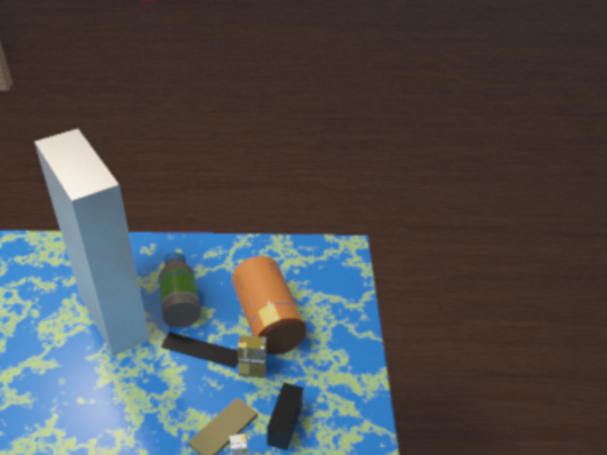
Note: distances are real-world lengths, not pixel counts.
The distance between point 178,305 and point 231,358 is 94 mm.
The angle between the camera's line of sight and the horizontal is 41 degrees.
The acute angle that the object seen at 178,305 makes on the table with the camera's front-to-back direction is 15 degrees.
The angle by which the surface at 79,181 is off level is 0 degrees.
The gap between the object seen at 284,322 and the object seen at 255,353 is 7 mm.
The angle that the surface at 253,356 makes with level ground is 89 degrees.
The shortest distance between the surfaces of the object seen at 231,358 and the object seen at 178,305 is 7 mm.
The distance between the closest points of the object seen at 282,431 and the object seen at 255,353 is 37 mm.
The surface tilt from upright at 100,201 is 1 degree.
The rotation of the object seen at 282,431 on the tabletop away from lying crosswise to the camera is 75 degrees.
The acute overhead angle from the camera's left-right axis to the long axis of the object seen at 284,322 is 70 degrees.
